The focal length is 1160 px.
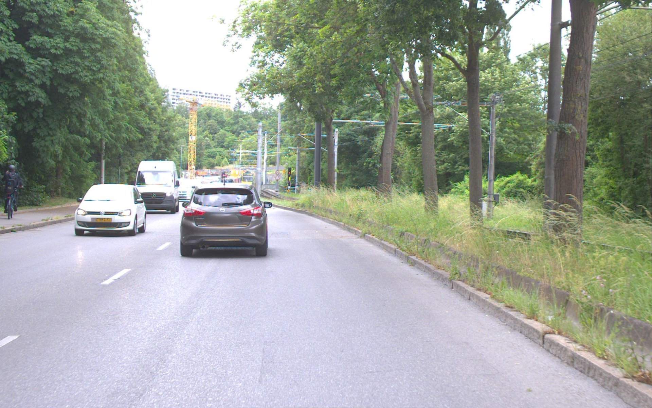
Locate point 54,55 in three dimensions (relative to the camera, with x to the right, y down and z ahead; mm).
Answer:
(-11470, -6115, 49582)

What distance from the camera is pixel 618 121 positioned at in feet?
183

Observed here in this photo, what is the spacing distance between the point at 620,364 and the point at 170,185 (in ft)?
159

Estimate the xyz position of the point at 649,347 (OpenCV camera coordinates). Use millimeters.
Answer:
(2591, 1169, 9273)

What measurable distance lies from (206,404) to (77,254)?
16.2m

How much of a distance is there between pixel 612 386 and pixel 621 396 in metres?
0.27

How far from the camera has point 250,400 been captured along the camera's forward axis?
8.17 m

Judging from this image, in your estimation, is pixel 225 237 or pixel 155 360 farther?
pixel 225 237

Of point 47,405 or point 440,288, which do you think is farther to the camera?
point 440,288

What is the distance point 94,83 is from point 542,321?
4194 cm

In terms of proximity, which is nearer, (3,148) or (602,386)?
(602,386)

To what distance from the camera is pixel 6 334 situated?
11455 mm

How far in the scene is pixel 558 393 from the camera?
8508mm

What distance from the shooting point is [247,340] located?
36.4ft

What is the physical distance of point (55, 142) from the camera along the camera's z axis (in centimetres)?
5064

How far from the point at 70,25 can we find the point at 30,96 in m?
3.82

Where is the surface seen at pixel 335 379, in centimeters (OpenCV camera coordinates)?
(9, 139, 904)

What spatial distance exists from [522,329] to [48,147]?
143ft

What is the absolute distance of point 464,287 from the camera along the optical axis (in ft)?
53.2

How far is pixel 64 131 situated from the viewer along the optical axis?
167 feet

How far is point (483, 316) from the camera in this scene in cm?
1326

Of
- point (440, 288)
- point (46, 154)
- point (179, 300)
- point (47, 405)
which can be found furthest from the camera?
point (46, 154)

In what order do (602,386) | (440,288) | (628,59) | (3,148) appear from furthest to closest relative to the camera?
(628,59)
(3,148)
(440,288)
(602,386)
